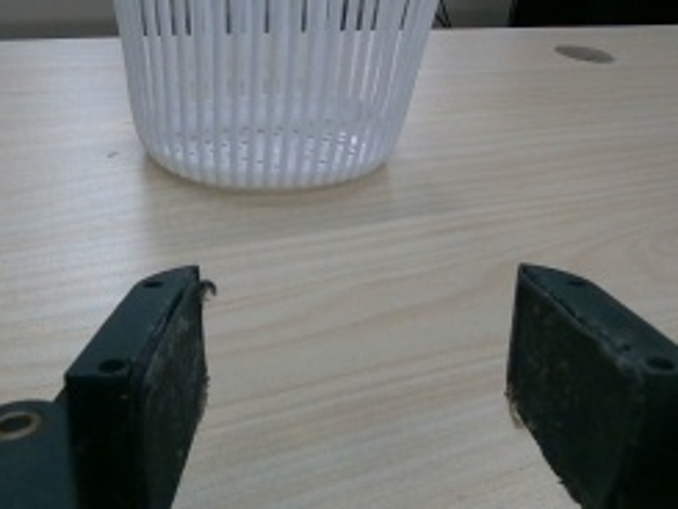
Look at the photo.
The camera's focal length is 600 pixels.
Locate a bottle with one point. not in this picture
